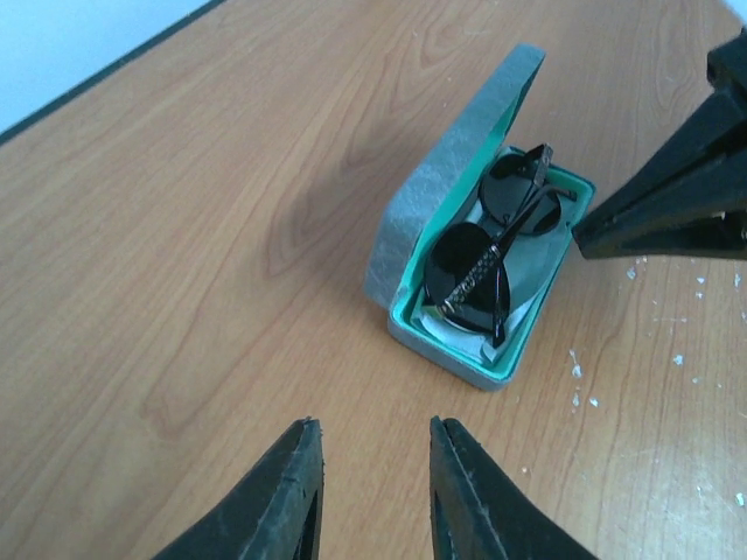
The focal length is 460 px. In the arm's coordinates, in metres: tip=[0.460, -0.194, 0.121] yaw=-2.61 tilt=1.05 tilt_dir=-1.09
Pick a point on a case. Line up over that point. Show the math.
Case: at (432, 198)
Spot straight below the gripper: (353, 524)
Gap right in the image ≈ 0.024 m
Gap up in the image ≈ 0.100 m
Image right, in the arm's axes = (cos(yaw), sin(yaw)) = (cos(-2.61), sin(-2.61)) = (-0.862, -0.507)
Image up, in the arm's axes = (-sin(yaw), cos(yaw)) = (0.507, -0.862)
Move = gap right × image right + gap up × image up = 0.024 × (-0.862, -0.507) + 0.100 × (0.507, -0.862) = (0.030, -0.098) m
Target = tip + move = (0.460, -0.194) + (0.030, -0.098) = (0.490, -0.292) m
Length of the move = √(0.030² + (-0.098)²) = 0.102 m
Lined up to begin with (within 0.02 m)? 0.102 ≥ 0.02, so no
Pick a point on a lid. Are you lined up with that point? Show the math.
Lid: at (488, 116)
Spot straight below the gripper: (353, 524)
Gap right in the image ≈ 0.054 m
Gap up in the image ≈ 0.155 m
Image right, in the arm's axes = (cos(yaw), sin(yaw)) = (cos(-2.61), sin(-2.61)) = (-0.862, -0.507)
Image up, in the arm's axes = (-sin(yaw), cos(yaw)) = (0.507, -0.862)
Move = gap right × image right + gap up × image up = 0.054 × (-0.862, -0.507) + 0.155 × (0.507, -0.862) = (0.032, -0.161) m
Target = tip + move = (0.460, -0.194) + (0.032, -0.161) = (0.492, -0.355) m
Length of the move = √(0.032² + (-0.161)²) = 0.164 m
Lined up (within 0.02 m)? 0.164 ≥ 0.02, so no
